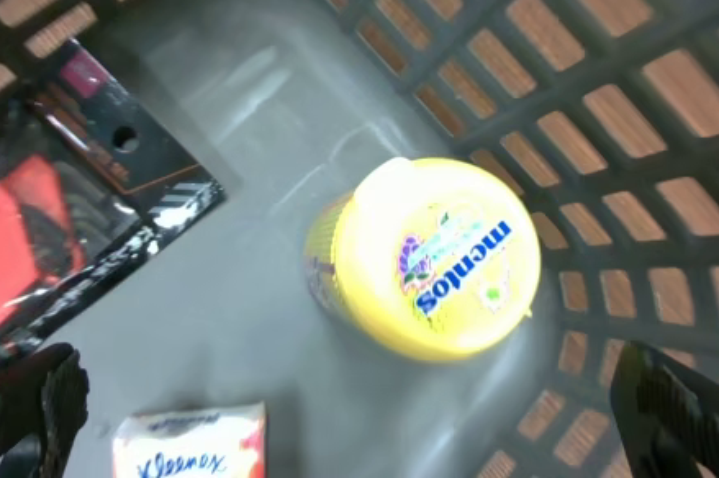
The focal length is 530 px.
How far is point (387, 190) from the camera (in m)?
0.133
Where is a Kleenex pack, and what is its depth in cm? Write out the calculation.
Location: (194, 450)
Opposite edges: (113, 440), (264, 440)
Size in pixels = 264 - 113 = 151 px
True size ≈ 5.3 cm
Depth = focal length * true size / size in pixels = 530 * 5.3 / 151 = 18.6 cm
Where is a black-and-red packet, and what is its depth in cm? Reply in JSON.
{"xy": [5, 243], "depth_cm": 18.2}
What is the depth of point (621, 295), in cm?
19.9
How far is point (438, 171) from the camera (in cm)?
13.5
